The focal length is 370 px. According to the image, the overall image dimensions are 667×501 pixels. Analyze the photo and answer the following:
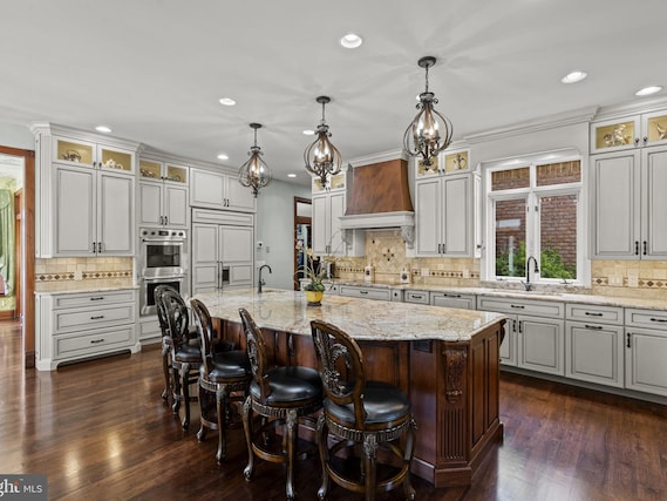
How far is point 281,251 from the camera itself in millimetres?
7751

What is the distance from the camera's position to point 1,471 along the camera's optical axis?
7.86ft

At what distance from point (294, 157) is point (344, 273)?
2182mm

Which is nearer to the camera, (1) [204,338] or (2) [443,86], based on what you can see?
(1) [204,338]

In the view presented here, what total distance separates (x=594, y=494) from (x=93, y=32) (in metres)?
4.28

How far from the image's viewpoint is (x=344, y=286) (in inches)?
225

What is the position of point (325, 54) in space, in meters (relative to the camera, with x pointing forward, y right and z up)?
(2.78, -0.06, 1.48)

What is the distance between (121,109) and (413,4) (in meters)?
3.22

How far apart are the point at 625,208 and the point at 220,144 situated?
4915 mm

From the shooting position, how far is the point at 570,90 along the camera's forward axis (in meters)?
3.34

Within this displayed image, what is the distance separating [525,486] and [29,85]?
4974 millimetres

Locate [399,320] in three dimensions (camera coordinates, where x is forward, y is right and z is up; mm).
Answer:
(2475, 444, -475)

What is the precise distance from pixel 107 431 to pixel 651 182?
5300 millimetres

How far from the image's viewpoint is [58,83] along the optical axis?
131 inches

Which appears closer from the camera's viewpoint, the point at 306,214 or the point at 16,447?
the point at 16,447

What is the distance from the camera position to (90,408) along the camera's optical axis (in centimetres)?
332

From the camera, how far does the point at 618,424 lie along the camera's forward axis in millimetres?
2942

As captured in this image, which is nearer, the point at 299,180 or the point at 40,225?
the point at 40,225

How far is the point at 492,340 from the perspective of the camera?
262 centimetres

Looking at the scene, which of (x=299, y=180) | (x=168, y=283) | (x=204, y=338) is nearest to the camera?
(x=204, y=338)

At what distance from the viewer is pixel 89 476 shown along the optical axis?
7.64ft

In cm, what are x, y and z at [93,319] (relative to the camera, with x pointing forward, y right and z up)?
(476, -306, -88)

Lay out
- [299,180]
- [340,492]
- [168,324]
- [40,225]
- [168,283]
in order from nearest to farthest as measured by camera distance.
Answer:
1. [340,492]
2. [168,324]
3. [40,225]
4. [168,283]
5. [299,180]
